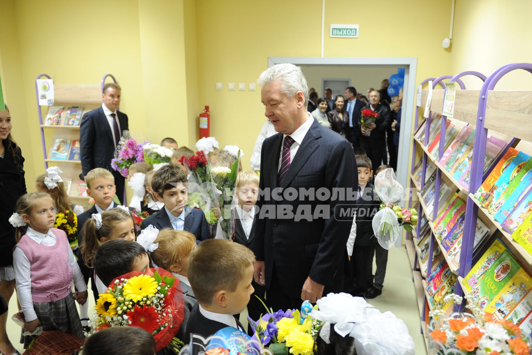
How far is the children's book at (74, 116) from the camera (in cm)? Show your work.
Opposite edges: (64, 124), (83, 107)
Actual size ≈ 37.0 cm
Apparent size = √((83 − 64)² + (124 − 107)²) = 25 px
Focal length ≈ 410 px
Depth = focal length × actual size / apparent size = 410 × 37.0 / 25 = 606.8 cm
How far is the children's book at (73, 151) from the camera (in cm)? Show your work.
Opposite edges: (74, 139), (74, 160)
Actual size ≈ 29.8 cm
Apparent size = 160 − 139 = 21 px
Depth = focal length × actual size / apparent size = 410 × 29.8 / 21 = 581.8 cm
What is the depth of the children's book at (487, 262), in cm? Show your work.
Opposite edges: (503, 245), (464, 291)
Actual size ≈ 28.9 cm
Apparent size = √((503 − 464)² + (291 − 245)²) = 60 px
Depth = focal length × actual size / apparent size = 410 × 28.9 / 60 = 197.5 cm
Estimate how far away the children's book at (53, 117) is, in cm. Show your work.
Opposite edges: (43, 124), (64, 106)
Actual size ≈ 39.1 cm
Apparent size = √((64 − 43)² + (124 − 106)²) = 28 px
Depth = focal length × actual size / apparent size = 410 × 39.1 / 28 = 572.5 cm
